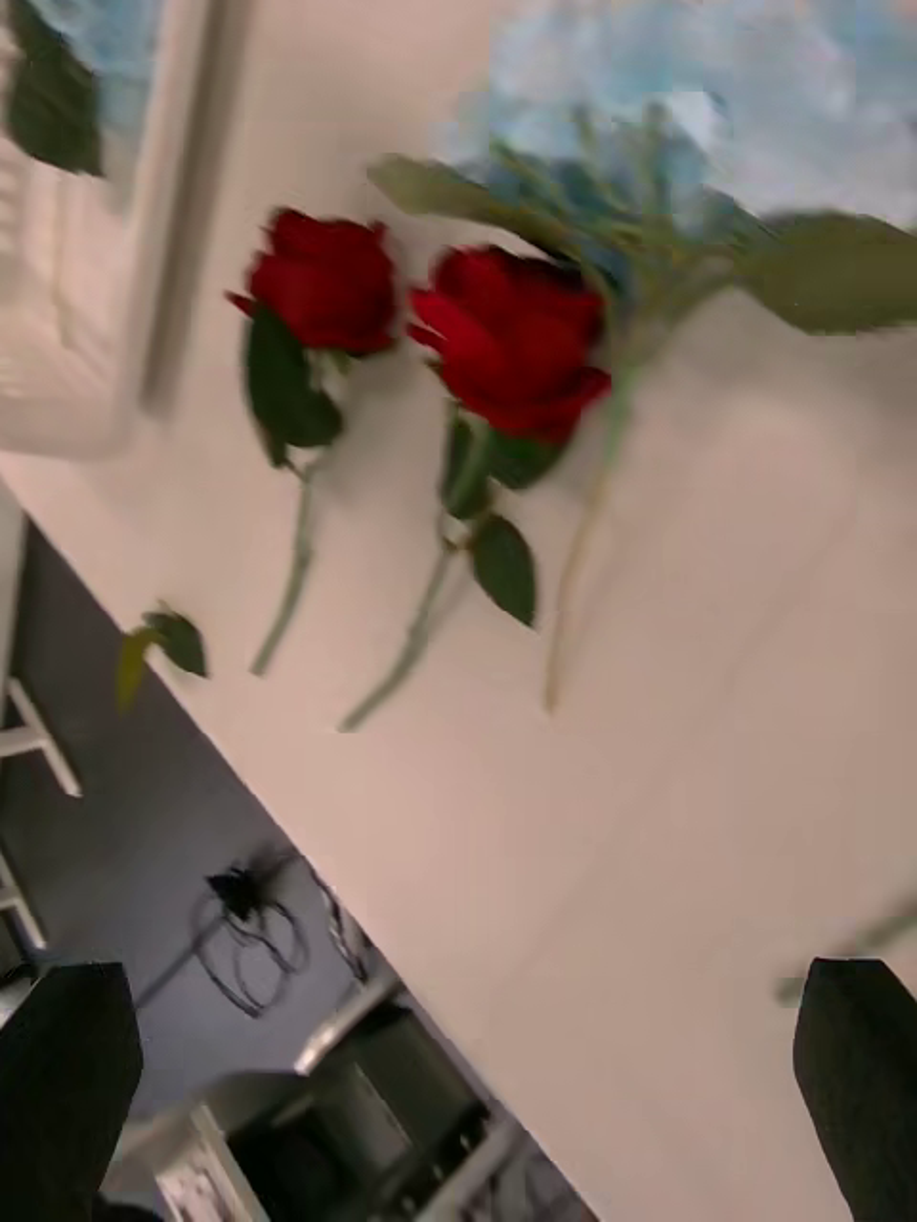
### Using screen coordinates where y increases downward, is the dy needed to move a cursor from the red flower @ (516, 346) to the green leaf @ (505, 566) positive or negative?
positive

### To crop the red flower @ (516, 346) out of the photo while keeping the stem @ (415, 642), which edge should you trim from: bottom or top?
top

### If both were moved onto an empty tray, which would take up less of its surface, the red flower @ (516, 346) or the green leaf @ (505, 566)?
the green leaf

